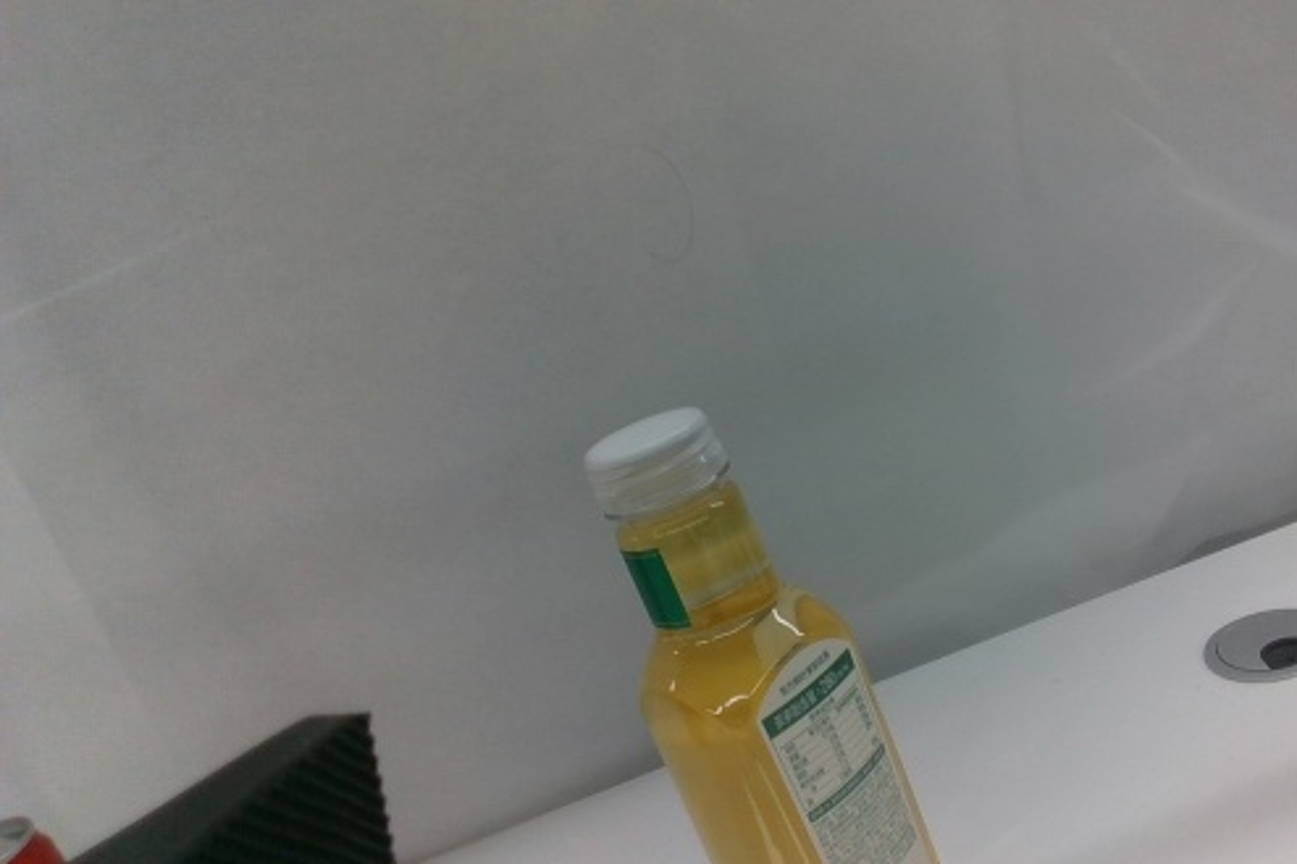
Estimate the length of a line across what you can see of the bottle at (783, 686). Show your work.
Actual size: about 6.6 cm
Endpoints: (655, 735), (858, 658)
Size in the image = sqrt((858 - 655)^2 + (735 - 658)^2) = 217 px
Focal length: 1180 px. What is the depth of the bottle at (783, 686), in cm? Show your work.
Depth = focal length * actual size / size in the image = 1180 * 6.6 / 217 = 35.9 cm
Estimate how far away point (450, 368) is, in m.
0.544
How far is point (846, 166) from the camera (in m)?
0.556
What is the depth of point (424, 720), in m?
0.585
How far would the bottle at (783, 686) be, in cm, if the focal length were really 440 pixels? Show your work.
Depth = focal length * actual size / size in the image = 440 * 6.6 / 217 = 13.4 cm
